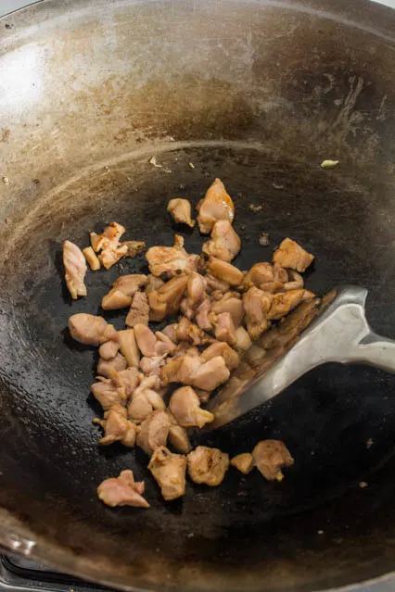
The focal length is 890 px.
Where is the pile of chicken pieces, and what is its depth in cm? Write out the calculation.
Pixel: (180, 346)
Endpoints: (146, 507), (216, 179)
Apparent size = sqrt((216 - 146)^2 + (507 - 179)^2) = 335 px
Actual size ≈ 20.1 cm
Distance = focal length * actual size / apparent size = 890 * 20.1 / 335 = 53.4 cm
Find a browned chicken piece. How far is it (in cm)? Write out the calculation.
Pixel: (74, 270)
Endpoints: (70, 241), (77, 297)
Apparent size = sqrt((77 - 70)^2 + (297 - 241)^2) = 56 px
Actual size ≈ 3.6 cm
Distance = focal length * actual size / apparent size = 890 * 3.6 / 56 = 57.2 cm
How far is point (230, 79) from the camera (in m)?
0.62
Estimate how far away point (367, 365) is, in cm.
52.3
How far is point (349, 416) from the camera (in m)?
0.52
